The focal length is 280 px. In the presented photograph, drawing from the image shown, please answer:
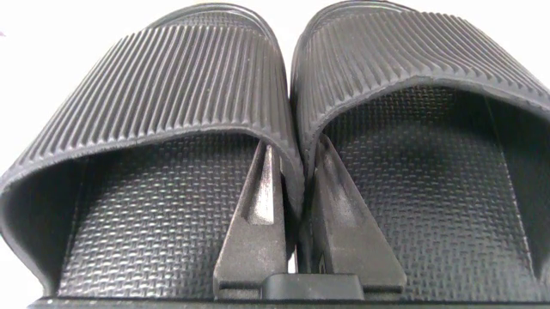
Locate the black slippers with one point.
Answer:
(292,112)

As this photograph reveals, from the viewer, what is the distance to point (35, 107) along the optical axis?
1.035 ft
